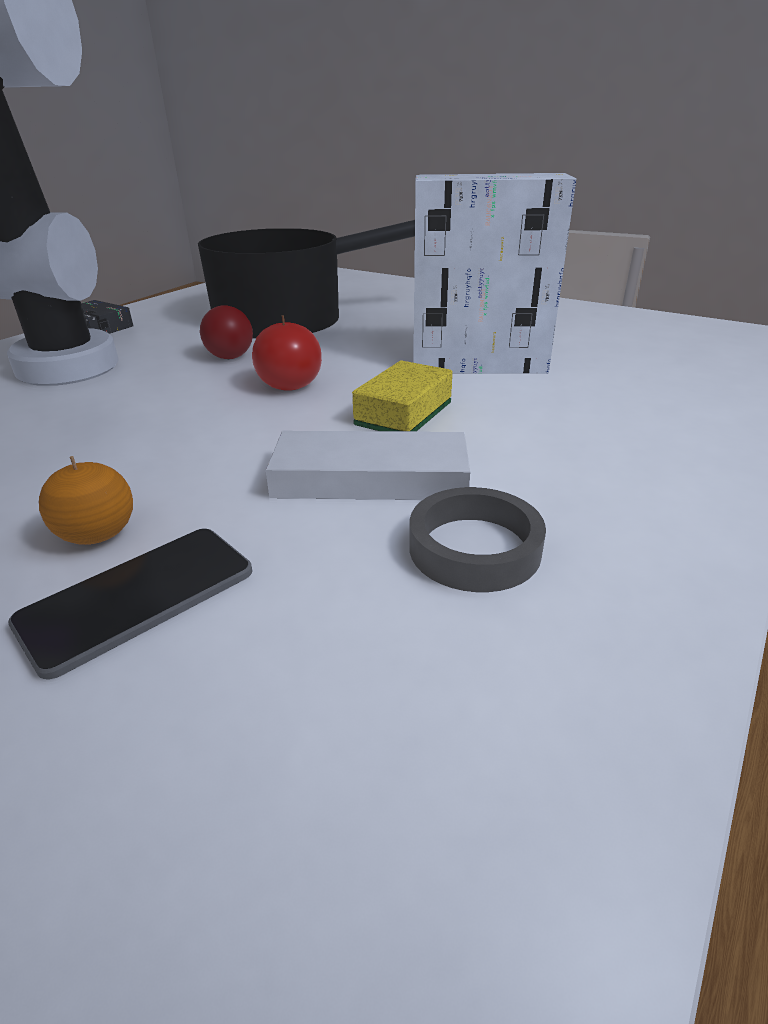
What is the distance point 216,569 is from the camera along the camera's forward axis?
1.380 feet

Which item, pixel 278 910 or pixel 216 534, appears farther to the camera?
pixel 216 534

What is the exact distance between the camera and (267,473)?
0.50m

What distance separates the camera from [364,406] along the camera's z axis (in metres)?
0.61

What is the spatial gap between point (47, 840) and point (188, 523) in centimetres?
25.1

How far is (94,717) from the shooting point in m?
0.33

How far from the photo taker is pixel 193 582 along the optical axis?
1.344 feet

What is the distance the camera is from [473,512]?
47.7 centimetres

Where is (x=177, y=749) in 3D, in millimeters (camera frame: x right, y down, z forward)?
(-107, 123, 312)

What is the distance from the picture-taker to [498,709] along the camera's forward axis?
1.081 ft

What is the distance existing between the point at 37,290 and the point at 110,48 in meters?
4.30

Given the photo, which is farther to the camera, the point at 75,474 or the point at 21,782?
the point at 75,474

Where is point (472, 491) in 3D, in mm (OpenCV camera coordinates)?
(69, -16, 471)

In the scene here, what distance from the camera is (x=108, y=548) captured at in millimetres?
457

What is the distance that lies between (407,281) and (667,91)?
2674 mm

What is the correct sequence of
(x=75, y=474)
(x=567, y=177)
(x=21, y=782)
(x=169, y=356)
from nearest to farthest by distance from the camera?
(x=21, y=782), (x=75, y=474), (x=567, y=177), (x=169, y=356)

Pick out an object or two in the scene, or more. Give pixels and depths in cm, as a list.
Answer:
- pot [284,274]: 82.2 cm
- ball [226,332]: 75.4 cm

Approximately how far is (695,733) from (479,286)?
0.53 meters
